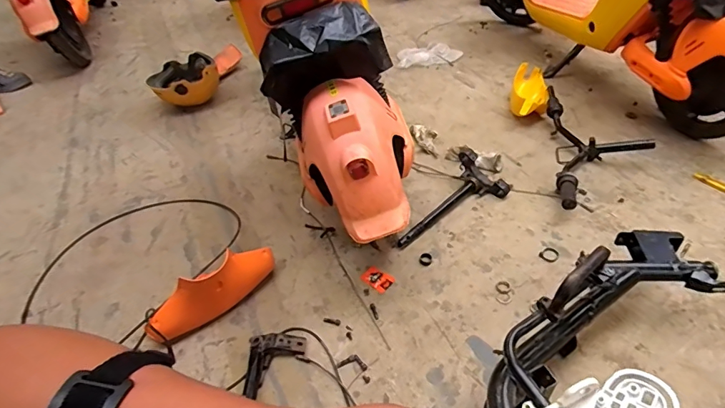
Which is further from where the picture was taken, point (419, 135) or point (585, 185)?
point (419, 135)

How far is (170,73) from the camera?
5.333 ft

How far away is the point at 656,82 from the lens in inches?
53.86

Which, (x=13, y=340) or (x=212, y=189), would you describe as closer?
(x=13, y=340)

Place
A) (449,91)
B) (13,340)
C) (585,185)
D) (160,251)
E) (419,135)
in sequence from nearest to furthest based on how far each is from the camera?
(13,340) < (160,251) < (585,185) < (419,135) < (449,91)

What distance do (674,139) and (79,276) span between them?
179.5 centimetres

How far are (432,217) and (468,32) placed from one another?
1525 mm

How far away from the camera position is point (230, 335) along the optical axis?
0.889m

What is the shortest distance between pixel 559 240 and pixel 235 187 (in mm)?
907

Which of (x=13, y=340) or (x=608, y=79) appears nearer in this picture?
(x=13, y=340)

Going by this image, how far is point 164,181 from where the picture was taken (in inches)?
50.44

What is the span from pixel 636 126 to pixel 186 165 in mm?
1531

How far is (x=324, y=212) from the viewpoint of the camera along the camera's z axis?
1191 mm

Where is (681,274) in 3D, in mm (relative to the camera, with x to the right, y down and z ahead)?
(619, 137, 824)

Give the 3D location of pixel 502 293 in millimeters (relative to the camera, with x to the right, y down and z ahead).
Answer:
(318, 203, 960)

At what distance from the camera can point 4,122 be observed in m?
1.494

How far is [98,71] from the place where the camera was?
6.213 ft

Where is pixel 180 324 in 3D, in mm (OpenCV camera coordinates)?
(-368, 243, 857)

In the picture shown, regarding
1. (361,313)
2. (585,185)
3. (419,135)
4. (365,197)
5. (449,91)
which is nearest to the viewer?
(365,197)

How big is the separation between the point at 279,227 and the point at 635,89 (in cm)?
152.3

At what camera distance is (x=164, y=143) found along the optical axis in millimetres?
1457

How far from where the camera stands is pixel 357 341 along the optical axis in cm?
88.2

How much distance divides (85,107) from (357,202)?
1343 millimetres
